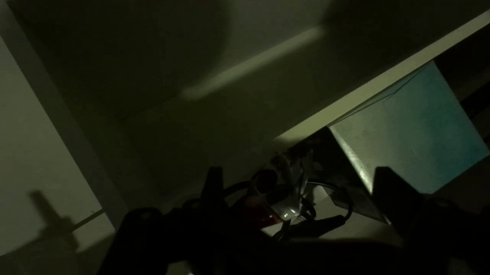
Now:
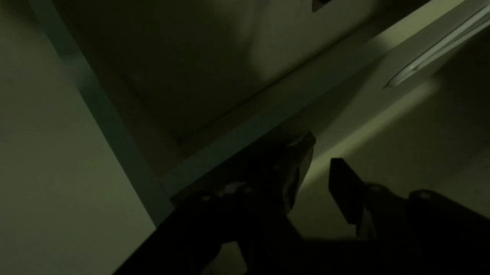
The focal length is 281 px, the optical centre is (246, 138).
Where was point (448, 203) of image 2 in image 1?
on the gripper
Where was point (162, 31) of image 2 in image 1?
out of view
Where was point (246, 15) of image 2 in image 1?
out of view
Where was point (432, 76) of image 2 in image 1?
[321, 22]
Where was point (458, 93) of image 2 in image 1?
[337, 40]
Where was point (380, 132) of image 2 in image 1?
[270, 62]
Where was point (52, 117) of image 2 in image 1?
out of view
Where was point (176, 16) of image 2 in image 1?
out of view
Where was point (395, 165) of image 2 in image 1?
[277, 91]
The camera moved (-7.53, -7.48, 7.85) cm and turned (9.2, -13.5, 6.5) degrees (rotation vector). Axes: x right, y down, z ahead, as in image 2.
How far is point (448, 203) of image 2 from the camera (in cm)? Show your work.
In image 1: it moves with the camera, so can't triangulate
Depth by eye: about 11.4 cm
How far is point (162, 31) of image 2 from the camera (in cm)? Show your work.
In image 1: out of view, so can't triangulate
Depth by eye: about 32.3 cm
